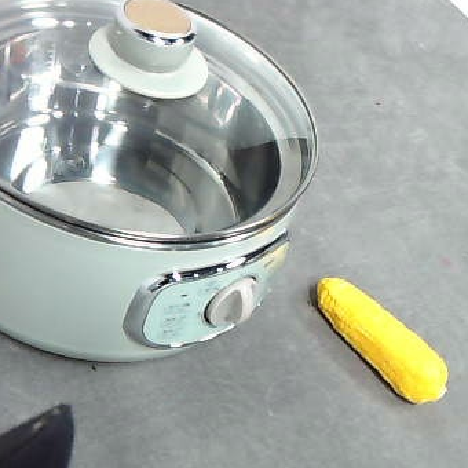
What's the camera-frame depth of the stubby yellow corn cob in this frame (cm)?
49.1
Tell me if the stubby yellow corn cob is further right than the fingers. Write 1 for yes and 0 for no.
1
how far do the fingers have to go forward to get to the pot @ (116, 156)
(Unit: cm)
39.8
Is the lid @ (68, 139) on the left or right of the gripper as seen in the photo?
left
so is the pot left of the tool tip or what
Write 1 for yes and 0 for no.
1
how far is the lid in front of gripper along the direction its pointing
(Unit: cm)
37.7
